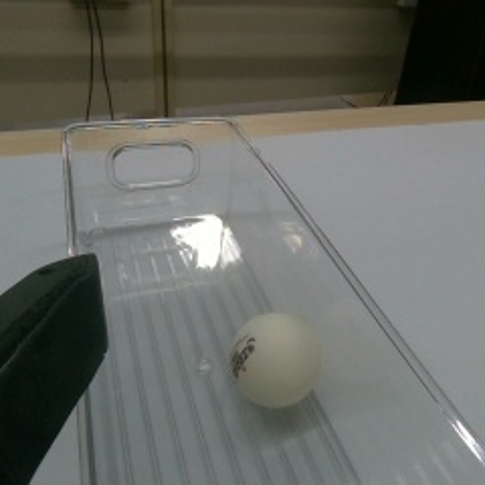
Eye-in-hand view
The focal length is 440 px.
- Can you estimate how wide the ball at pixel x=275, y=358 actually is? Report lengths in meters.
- Side to side, the width of the ball at pixel x=275, y=358 is about 0.038 m.
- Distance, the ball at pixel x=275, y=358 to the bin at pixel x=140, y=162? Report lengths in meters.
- A straight line from the ball at pixel x=275, y=358 to the bin at pixel x=140, y=162 would be 0.239 m long.
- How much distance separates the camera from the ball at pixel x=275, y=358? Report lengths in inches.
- In this image, the depth of the ball at pixel x=275, y=358 is roughly 7.0 in.
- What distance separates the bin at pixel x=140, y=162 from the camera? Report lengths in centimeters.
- Looking through the camera, the bin at pixel x=140, y=162 is about 36.0 cm away.
